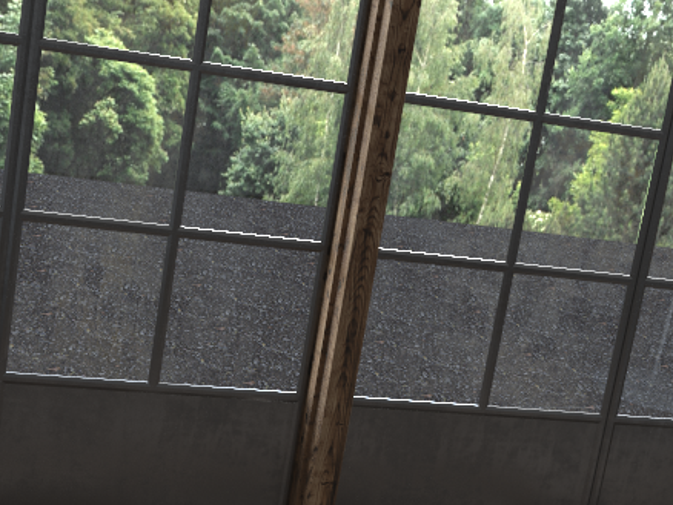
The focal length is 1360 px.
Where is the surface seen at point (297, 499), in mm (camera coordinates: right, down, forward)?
(-107, 689, 3774)

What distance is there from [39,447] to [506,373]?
1317 millimetres

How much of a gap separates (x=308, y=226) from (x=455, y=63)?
0.59m

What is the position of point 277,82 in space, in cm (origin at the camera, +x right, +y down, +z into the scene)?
(-15, -44, 356)

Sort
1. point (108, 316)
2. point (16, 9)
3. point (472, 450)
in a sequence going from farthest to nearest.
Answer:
point (472, 450) > point (108, 316) > point (16, 9)

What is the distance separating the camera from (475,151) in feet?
12.2

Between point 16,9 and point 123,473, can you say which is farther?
point 123,473

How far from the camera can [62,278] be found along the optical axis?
3.55 meters

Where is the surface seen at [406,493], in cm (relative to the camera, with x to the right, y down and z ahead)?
(21, 70, 393)

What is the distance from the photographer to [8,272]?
3.51 m

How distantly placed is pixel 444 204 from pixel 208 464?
969 millimetres

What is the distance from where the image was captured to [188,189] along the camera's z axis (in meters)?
3.57

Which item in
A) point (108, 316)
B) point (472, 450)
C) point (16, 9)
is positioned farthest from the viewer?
point (472, 450)

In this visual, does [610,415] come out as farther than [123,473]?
Yes

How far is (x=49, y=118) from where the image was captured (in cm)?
345

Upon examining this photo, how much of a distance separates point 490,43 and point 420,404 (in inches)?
40.8

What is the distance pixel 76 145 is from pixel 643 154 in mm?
1575

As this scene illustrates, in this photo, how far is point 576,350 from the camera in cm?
395

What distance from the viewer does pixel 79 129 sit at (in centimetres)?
347

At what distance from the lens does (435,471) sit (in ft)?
12.9

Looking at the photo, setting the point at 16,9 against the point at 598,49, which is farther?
the point at 598,49

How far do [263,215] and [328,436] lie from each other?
0.62 metres

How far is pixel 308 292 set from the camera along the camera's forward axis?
3.72 meters
